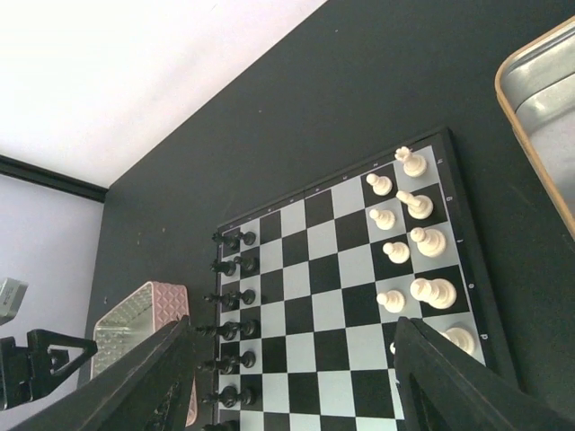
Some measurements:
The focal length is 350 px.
**Question:** How far away does the board at (322,374) sit from the point where this was shot in cm? Answer in JSON.
**Answer:** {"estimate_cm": 28.3}

**Question:** How far left/right must the TCP travel to sit in line with the small black pawn at (226,267) in cm? Answer in JSON. Count right as positive.
**Answer:** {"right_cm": -7.0}

**Question:** How far left or right should I steer the arm to line up with the board at (322,374) in cm? Answer in JSON. Positive means right.
**Answer:** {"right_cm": 2.6}

**Question:** Moving forward 10 cm along where it's aimed, does the hand stay short of the small black pawn at (226,267)? Answer in JSON.
**Answer:** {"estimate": true}

**Question:** What's the along-axis gap between the gripper tips and the glossy black pawn at (232,241) in cm? Answer in JSON.
**Answer:** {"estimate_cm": 27.6}

